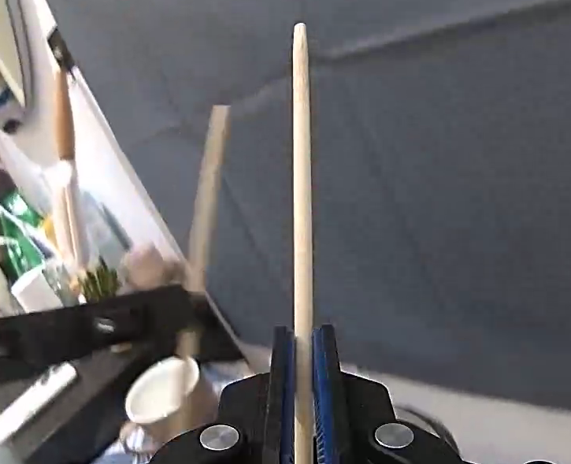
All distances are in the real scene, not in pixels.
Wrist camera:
The spot at (329,410) and the spot at (477,172) are 21.4 cm apart.
The spot at (172,436) and the spot at (146,250) are 26.1 cm apart.
The spot at (555,76) and the spot at (270,38) are 18.8 cm apart.
From the viewpoint of this photo, the spot at (123,389) is 59.1 cm away.
Between the spot at (172,436) and the spot at (477,172), the object deeper in the scene is the spot at (172,436).
The z-distance from the camera to the spot at (146,250) is 64.3 cm.
